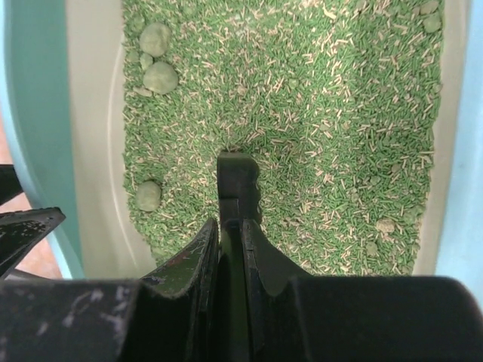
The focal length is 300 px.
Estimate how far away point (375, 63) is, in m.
0.229
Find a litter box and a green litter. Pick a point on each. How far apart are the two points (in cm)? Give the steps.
Litter box: at (61, 75), depth ≈ 25.4 cm
Green litter: at (318, 88), depth ≈ 24.6 cm
Difference across the image ≈ 22.1 cm
Depth difference = 25.4 - 24.6 = 0.8 cm
Distance = sqrt(difference across the image^2 + depth difference^2) = sqrt(22.1^2 + 0.8^2) = 22.1 cm
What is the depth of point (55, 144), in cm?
24.8
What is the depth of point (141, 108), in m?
0.316
